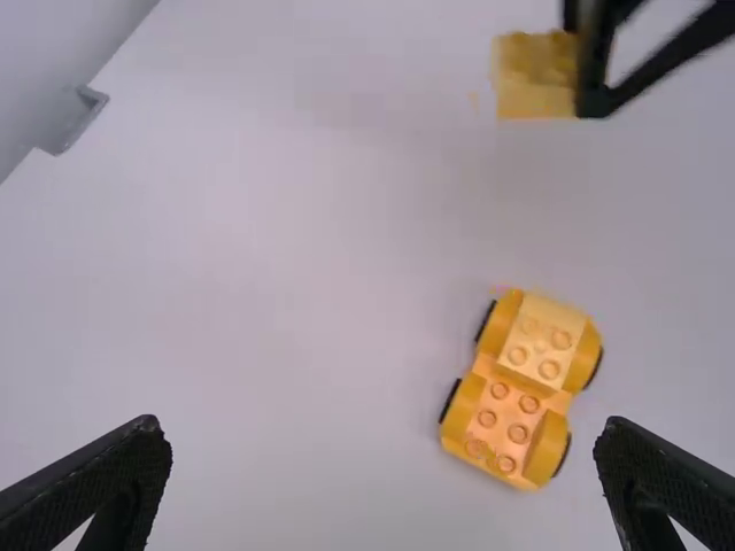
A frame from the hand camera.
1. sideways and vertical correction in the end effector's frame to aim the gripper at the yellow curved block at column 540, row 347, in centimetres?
7.8 cm right and 5.2 cm down
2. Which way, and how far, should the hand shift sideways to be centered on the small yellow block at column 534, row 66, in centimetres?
6.1 cm right
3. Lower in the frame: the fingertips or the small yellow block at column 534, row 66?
the fingertips
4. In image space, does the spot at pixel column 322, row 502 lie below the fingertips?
yes
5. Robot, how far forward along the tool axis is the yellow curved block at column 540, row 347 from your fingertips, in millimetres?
110 mm
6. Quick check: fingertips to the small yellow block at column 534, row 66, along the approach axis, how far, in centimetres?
12.4 cm
